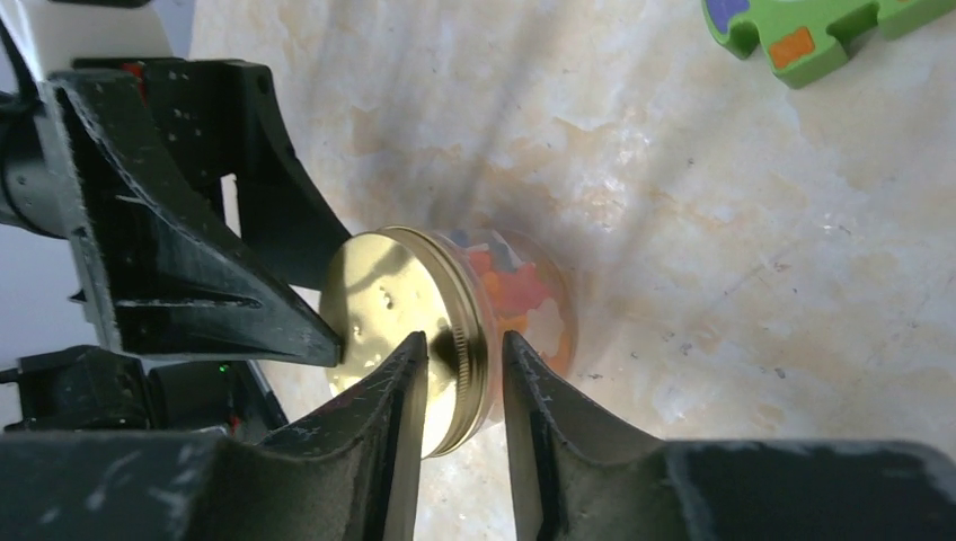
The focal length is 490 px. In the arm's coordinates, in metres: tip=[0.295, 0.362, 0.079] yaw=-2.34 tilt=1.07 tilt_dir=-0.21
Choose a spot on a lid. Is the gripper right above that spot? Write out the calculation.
Lid: pixel (396, 292)
Spot straight below the gripper: (465, 341)
Gap right in the picture ~ -0.026 m
Gap up in the picture ~ 0.014 m
Picture right, in the arm's axes = (cos(yaw), sin(yaw)) = (cos(-2.34), sin(-2.34)) = (-0.696, -0.718)
Picture up, in the arm's axes = (-sin(yaw), cos(yaw)) = (0.718, -0.696)
Move = gap right * picture right + gap up * picture up = -0.026 * (-0.696, -0.718) + 0.014 * (0.718, -0.696) = (0.028, 0.009) m
New position = tip + move = (0.295, 0.362) + (0.028, 0.009) = (0.323, 0.371) m
Distance to move = sqrt(0.028**2 + 0.009**2) = 0.029 m
Lined up (within 0.02 m)? 0.029 >= 0.02, so no
